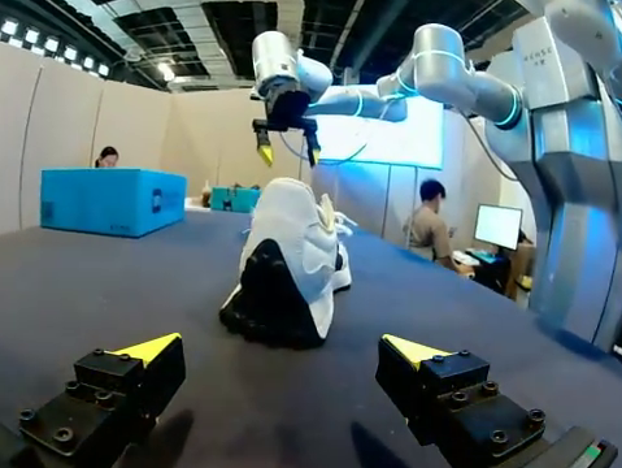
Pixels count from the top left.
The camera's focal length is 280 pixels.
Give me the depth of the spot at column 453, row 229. 2473 mm
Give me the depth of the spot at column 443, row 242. 1801 mm
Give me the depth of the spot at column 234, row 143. 2490 mm
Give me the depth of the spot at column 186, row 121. 2489 mm
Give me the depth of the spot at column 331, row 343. 211 mm
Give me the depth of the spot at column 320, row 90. 641 mm
